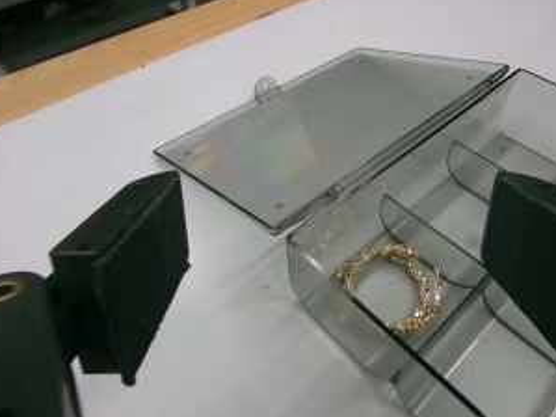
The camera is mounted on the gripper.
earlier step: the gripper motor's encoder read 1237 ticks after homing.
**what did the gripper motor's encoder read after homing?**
1237 ticks

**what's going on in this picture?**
a gripper with two black fingers is over a white surface, near a see-through plastic case with compartments, one of which holds a gold-coloured ring-shaped piece of jewelry.

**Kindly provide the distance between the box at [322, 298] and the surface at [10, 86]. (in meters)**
0.343 m

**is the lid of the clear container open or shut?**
the lid is open, lying flipped back on the white surface.

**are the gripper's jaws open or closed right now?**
the gripper is open, with a wide gap between its two black fingers.

